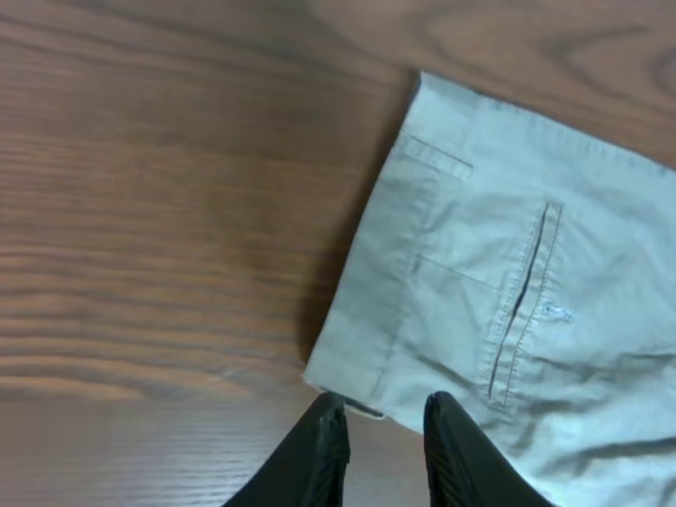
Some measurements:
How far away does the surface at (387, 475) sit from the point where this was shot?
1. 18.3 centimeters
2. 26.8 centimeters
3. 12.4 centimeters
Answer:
2
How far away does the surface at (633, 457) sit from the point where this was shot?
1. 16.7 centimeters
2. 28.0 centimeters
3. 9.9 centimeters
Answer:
2
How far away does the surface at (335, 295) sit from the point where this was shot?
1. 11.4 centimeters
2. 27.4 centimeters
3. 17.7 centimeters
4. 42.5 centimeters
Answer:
2
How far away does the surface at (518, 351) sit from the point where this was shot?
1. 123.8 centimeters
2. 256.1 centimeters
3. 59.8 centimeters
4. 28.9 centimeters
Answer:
4
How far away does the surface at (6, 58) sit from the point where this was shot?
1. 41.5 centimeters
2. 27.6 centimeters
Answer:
2
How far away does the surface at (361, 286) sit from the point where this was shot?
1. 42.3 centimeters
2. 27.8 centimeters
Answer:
2
